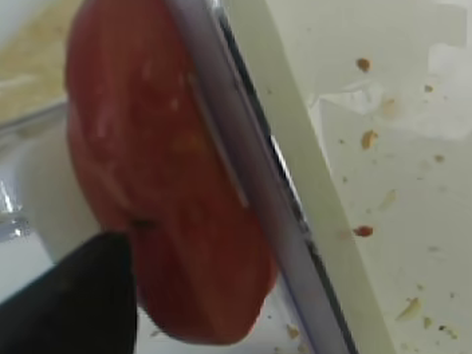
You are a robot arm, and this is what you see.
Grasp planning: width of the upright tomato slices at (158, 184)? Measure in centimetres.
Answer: around 3.2 centimetres
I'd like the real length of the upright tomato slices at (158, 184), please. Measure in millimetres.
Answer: around 87 millimetres
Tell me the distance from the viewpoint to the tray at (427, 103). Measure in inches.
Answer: around 7.7 inches
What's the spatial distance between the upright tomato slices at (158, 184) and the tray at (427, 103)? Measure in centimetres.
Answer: around 8.8 centimetres
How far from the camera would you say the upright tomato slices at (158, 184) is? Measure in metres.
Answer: around 0.140 metres
